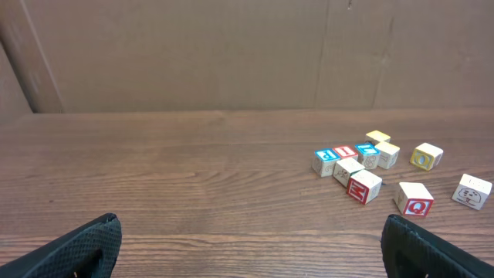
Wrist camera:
range to the yellow cube seen at <428, 154> from gripper tips:
16.2 inches
the pale wooden block seen at <364, 182> left or right of hand:
right
end effector to the pale wooden block seen at <364, 182> axial:
7.9 inches
